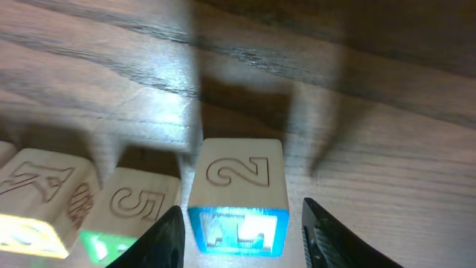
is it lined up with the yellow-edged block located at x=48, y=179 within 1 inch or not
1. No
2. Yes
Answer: 1
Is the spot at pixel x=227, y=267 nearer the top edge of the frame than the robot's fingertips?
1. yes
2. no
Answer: 2
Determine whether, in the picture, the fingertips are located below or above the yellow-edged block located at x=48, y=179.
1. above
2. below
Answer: 2
